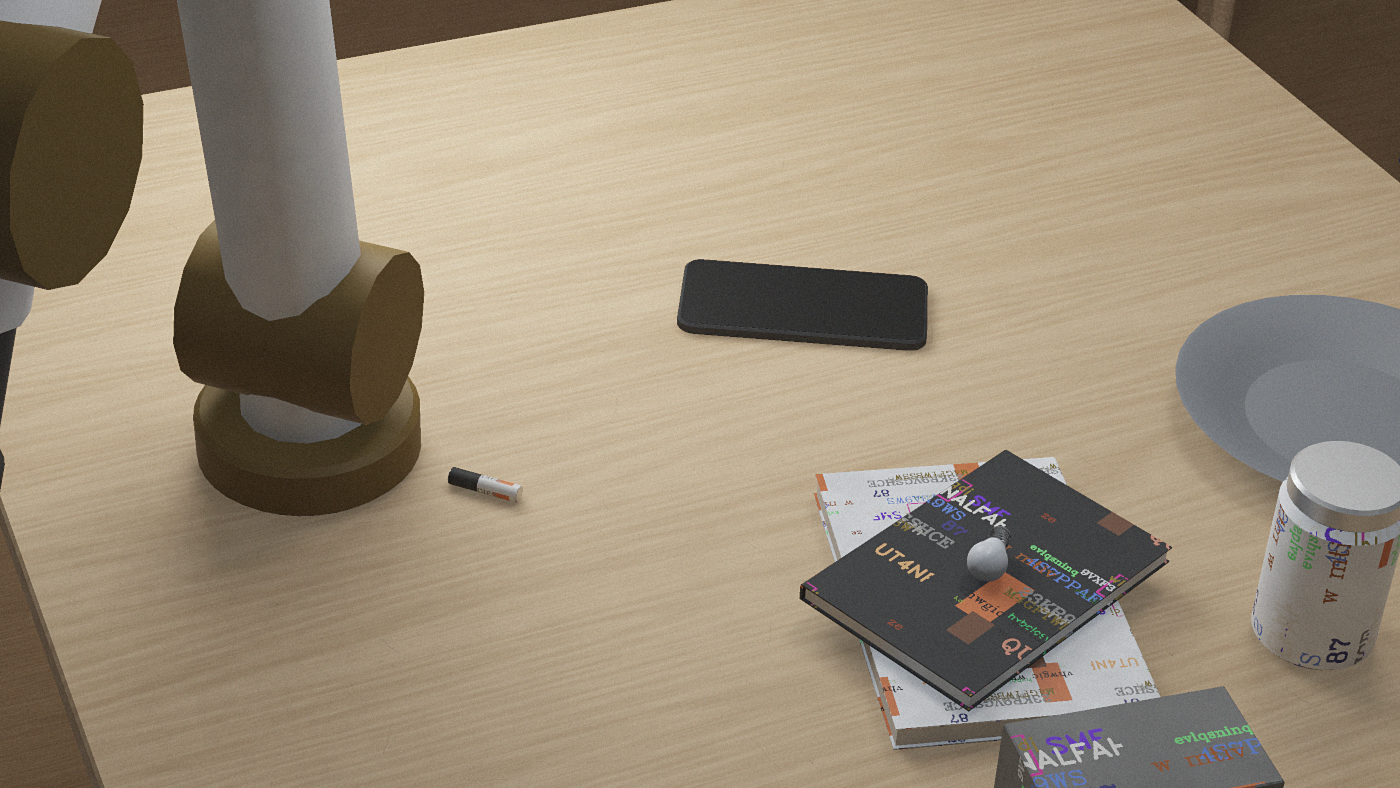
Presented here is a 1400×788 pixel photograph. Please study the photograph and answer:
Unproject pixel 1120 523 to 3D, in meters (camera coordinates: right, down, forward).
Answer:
(0.240, 0.074, 1.440)

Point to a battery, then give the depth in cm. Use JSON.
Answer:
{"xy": [485, 484], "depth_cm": 147.4}

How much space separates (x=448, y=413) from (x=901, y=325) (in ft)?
0.980

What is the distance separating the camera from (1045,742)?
4.040 ft

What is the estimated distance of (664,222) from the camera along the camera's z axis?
1.722 meters

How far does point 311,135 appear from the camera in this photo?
1.324 metres

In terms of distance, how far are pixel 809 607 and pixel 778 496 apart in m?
0.099

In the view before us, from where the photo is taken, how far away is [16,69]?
3.108 feet

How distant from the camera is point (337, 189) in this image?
1.361 meters

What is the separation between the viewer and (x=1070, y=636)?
1.378 meters

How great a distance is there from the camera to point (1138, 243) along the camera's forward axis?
1.724 m

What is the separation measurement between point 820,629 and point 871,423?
19.3 cm

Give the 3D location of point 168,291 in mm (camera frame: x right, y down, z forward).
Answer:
(-343, -66, 1634)

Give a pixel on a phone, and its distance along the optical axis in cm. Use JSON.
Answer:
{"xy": [803, 304], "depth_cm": 163.5}

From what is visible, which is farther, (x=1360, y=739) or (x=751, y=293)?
(x=751, y=293)

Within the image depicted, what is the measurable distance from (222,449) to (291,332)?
0.096m

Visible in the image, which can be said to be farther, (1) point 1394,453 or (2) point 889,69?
(2) point 889,69

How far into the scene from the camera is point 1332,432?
155.4 centimetres

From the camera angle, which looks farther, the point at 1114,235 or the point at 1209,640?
the point at 1114,235
